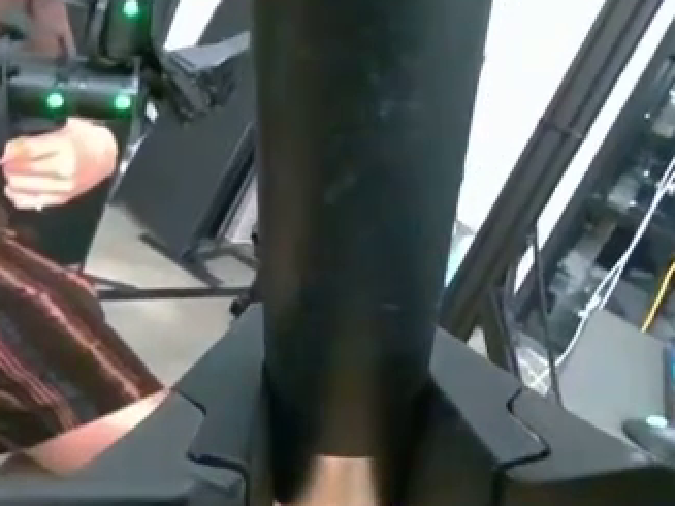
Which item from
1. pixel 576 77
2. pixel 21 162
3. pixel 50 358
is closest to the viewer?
pixel 21 162

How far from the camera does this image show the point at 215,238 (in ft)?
11.546

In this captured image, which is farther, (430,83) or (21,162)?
(21,162)

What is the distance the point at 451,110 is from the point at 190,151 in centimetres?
332.5

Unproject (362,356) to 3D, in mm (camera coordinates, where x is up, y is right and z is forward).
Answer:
(-10, 2, 70)

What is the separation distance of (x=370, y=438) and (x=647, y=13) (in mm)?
639

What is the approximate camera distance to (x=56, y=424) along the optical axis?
26.06 inches

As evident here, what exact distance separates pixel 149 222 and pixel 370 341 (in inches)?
135.85

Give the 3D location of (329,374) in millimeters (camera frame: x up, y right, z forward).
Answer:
(-13, -1, 71)

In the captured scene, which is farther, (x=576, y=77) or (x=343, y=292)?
(x=576, y=77)

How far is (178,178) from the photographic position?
3296mm

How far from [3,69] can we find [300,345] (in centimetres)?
49.6

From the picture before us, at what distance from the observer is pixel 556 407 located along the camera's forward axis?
7.3 centimetres

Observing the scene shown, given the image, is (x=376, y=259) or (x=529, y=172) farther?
(x=529, y=172)

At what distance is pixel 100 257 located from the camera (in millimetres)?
2865

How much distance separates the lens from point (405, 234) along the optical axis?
0.063m

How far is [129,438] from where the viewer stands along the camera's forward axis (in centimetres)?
6.3

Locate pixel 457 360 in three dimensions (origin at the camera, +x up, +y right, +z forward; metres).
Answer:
(-0.013, 0.014, 0.085)

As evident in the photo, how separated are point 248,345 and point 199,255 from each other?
3.328 metres

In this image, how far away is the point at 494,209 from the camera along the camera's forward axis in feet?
2.130

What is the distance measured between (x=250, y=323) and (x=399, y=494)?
3.0 centimetres

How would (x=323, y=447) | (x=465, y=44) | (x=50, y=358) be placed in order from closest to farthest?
(x=465, y=44) → (x=323, y=447) → (x=50, y=358)

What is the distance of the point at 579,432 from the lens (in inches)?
2.67
